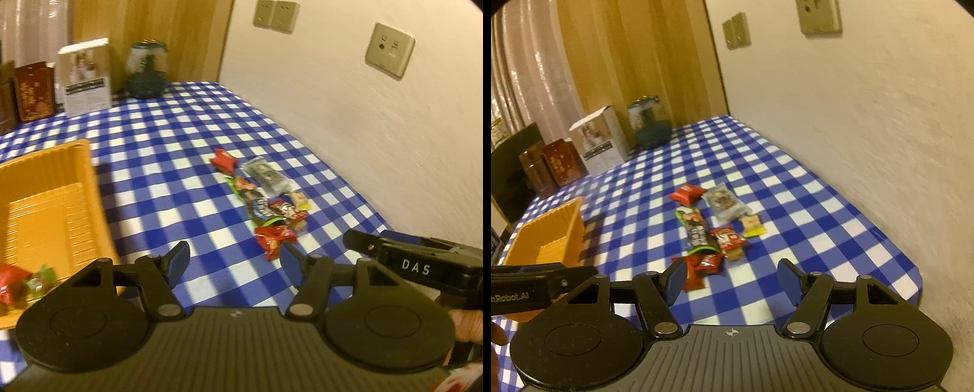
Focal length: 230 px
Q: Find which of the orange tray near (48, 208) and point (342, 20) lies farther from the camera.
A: point (342, 20)
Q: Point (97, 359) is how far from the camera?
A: 34 mm
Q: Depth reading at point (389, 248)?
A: 133 mm
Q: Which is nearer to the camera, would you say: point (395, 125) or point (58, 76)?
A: point (395, 125)
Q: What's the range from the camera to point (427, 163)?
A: 276 mm
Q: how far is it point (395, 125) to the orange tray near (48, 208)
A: 593 mm
